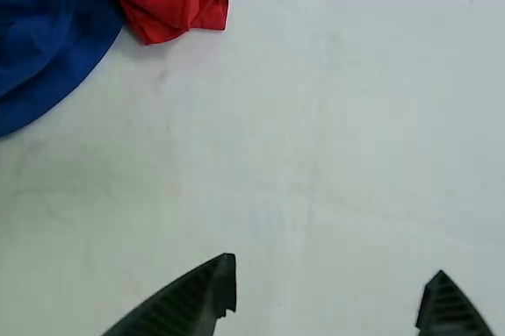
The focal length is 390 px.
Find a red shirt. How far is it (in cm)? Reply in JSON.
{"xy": [174, 18], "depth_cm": 27.8}
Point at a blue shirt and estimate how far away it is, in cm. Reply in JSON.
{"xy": [30, 45], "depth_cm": 26.8}
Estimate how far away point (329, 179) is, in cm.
30.3
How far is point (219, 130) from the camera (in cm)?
29.2
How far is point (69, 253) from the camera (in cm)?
26.4
